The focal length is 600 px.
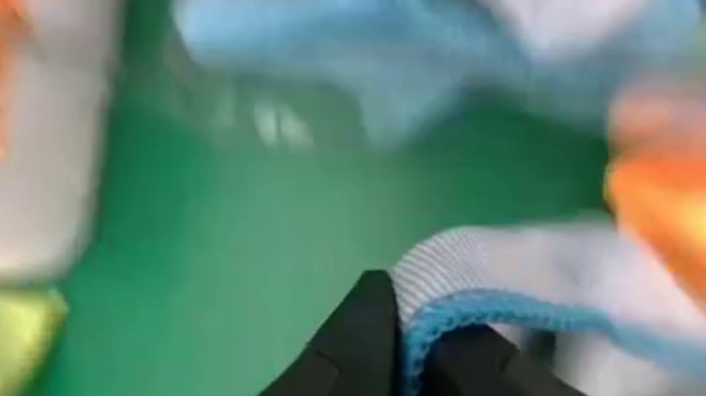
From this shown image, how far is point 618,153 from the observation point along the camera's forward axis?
193 millimetres

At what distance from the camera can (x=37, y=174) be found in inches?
7.34

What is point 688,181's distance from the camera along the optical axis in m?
0.16

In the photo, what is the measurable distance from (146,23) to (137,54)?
0.01 metres

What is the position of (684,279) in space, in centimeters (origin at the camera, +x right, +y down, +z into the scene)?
(8.8, 2.2, 16.3)

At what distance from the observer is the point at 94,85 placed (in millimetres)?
218

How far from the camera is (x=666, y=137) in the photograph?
17.9cm

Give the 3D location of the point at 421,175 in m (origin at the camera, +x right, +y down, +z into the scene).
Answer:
(0.023, -0.008, 0.206)

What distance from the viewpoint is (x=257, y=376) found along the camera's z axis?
0.20m

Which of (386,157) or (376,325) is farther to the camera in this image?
(386,157)

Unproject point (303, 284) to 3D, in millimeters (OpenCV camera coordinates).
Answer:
(-17, 29, 203)

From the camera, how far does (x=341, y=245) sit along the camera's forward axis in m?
0.20

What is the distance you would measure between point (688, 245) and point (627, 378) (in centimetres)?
4.0

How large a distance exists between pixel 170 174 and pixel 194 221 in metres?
0.02

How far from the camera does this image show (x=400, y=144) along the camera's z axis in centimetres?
20.9

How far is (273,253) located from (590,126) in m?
0.12

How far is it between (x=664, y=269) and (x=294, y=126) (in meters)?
0.13

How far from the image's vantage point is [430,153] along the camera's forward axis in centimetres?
20.7

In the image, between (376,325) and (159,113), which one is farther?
(159,113)

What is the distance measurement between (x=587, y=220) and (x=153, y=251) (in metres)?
0.15
